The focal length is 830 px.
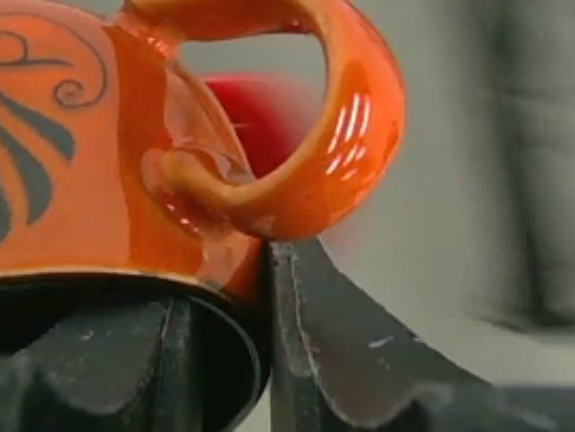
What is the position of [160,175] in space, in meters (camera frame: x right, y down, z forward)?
(-0.015, -0.005, 0.097)

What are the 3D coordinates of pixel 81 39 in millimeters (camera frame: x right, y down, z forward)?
(-26, -22, 102)

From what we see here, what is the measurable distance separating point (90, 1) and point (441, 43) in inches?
9.65

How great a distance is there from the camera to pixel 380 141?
0.094 meters

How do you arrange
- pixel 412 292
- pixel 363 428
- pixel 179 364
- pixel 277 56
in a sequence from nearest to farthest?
pixel 363 428
pixel 179 364
pixel 277 56
pixel 412 292

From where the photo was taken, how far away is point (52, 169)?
9.0 centimetres

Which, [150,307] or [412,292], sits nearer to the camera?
[150,307]

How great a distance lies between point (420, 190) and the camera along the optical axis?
0.544 m

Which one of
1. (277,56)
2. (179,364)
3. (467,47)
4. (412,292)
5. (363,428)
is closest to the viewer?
(363,428)

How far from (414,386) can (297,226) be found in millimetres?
27

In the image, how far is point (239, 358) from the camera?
0.116 metres

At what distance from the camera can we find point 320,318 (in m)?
0.093

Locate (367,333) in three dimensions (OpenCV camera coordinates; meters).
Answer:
(0.008, 0.012, 0.089)

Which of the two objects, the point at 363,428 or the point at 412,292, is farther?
the point at 412,292

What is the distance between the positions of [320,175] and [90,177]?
25mm

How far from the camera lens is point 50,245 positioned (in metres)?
0.086

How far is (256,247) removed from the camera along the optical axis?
4.22 inches

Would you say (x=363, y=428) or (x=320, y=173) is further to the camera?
(x=320, y=173)

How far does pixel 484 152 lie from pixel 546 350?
0.142 metres

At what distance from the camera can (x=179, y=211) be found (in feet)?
0.317

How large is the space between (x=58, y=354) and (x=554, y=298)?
1.830 feet

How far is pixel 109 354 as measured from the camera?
8.2 cm

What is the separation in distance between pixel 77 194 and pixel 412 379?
40 millimetres
